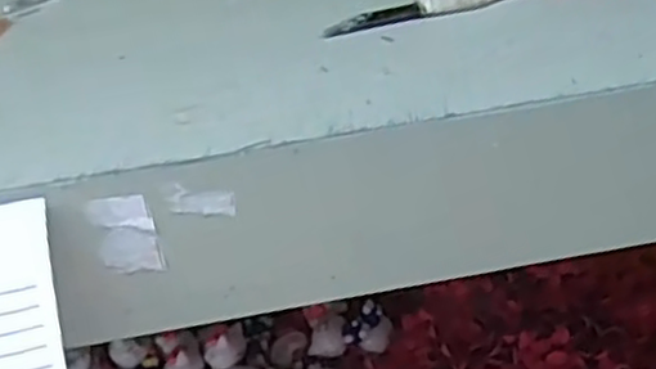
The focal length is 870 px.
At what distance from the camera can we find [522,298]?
522 mm

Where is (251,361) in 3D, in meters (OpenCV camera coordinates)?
(-0.043, 0.101, 0.501)

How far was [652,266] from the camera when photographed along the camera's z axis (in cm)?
53.2

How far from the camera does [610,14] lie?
0.872ft

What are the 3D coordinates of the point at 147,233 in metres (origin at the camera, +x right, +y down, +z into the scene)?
(-0.050, 0.014, 0.248)

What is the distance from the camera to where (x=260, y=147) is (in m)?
0.236

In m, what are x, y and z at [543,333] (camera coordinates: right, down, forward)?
(0.124, 0.086, 0.492)

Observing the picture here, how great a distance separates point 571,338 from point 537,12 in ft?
0.867

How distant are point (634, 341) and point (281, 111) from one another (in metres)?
0.317

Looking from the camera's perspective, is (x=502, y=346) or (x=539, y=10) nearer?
(x=539, y=10)

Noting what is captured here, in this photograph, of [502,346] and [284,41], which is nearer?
[284,41]

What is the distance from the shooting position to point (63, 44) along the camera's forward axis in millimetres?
302

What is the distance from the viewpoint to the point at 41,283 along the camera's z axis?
23.0cm

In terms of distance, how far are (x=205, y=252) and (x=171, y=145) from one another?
34 mm

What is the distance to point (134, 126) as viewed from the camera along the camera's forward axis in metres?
0.252

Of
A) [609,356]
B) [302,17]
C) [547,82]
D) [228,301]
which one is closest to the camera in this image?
[547,82]

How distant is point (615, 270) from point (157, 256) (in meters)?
0.361

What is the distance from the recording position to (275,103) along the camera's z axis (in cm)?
25.3

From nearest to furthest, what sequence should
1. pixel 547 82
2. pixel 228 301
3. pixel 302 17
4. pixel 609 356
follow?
1. pixel 547 82
2. pixel 228 301
3. pixel 302 17
4. pixel 609 356

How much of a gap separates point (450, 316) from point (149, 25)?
29.0 cm

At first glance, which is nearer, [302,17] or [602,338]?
[302,17]

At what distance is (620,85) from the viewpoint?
23.4 centimetres

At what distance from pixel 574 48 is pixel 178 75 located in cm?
12.2
